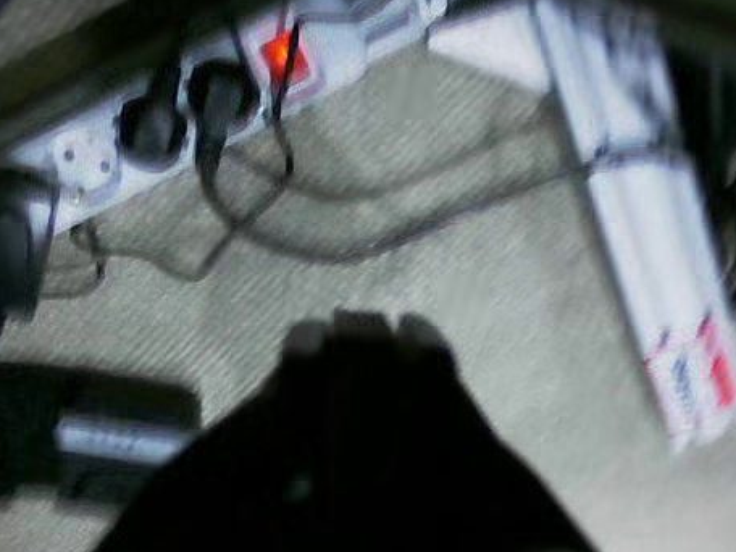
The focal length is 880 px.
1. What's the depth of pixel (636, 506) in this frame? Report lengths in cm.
72.0 centimetres
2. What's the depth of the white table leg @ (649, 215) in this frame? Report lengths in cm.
57.1 centimetres
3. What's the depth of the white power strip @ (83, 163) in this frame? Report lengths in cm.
47.9 centimetres
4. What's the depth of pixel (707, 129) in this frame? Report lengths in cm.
55.0 centimetres
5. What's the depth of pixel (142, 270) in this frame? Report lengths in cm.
59.9 centimetres
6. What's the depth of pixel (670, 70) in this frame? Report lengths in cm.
53.1 centimetres
